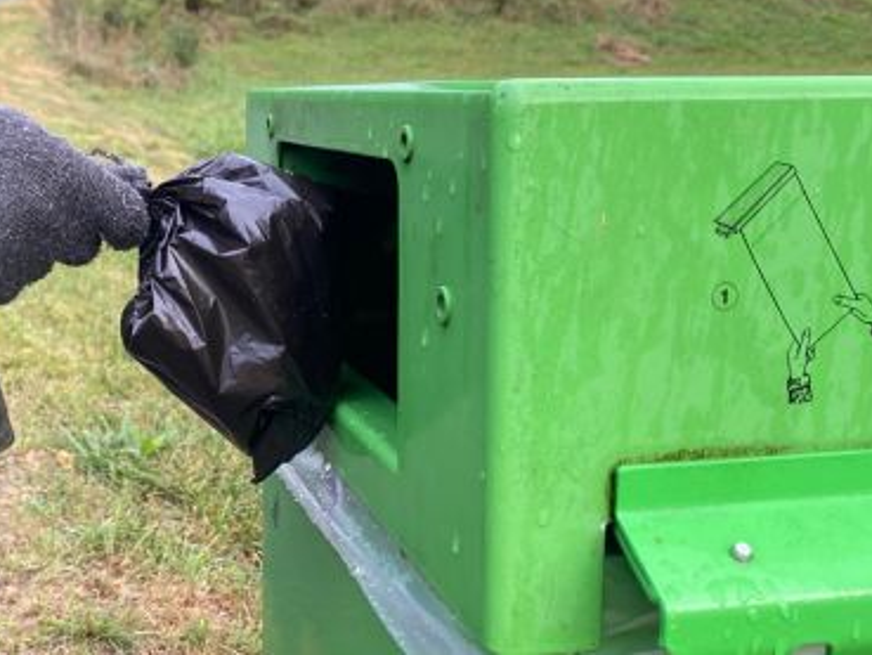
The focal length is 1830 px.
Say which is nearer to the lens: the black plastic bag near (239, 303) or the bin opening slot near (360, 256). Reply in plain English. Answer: In the depth comparison of the black plastic bag near (239, 303) and the bin opening slot near (360, 256), the closer one is the black plastic bag.
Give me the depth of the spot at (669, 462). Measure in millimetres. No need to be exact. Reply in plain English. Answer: The camera is separated from the spot at (669, 462) by 782 millimeters.
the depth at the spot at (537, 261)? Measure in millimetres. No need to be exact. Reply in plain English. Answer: The z-distance from the camera to the spot at (537, 261) is 758 millimeters.
